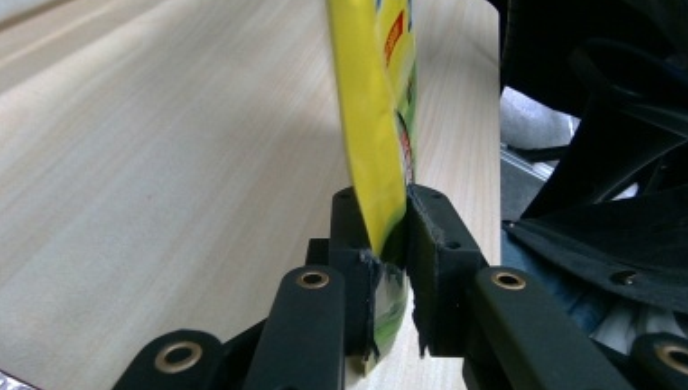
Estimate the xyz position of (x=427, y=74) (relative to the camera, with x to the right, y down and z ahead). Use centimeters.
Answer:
(6.5, -9.4, 30.6)

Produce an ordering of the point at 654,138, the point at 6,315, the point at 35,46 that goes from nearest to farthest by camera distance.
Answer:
1. the point at 6,315
2. the point at 35,46
3. the point at 654,138

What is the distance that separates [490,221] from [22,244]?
22.0 centimetres

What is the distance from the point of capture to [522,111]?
161.0cm

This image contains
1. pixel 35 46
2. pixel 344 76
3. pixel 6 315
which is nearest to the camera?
pixel 344 76

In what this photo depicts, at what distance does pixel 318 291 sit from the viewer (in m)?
0.069

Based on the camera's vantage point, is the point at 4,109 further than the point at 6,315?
Yes

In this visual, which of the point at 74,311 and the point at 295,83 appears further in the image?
the point at 295,83

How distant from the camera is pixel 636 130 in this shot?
38.5 cm

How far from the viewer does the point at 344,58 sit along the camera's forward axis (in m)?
0.068

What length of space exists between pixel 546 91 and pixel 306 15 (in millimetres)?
1391

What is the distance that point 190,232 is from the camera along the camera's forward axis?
0.163m

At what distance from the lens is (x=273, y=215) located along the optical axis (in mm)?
182

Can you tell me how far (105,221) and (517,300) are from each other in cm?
15.1

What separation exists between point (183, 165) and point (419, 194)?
0.412 feet

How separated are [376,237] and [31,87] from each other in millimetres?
183

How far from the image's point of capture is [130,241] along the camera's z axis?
0.153m

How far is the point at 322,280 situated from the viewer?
0.072 m

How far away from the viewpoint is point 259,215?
0.179 metres

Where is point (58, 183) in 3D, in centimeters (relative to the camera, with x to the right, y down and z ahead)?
(-11.3, -0.5, 15.6)

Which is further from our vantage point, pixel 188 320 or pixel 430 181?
pixel 430 181

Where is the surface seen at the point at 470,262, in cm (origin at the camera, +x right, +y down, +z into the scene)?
(2.4, 1.3, 7.4)
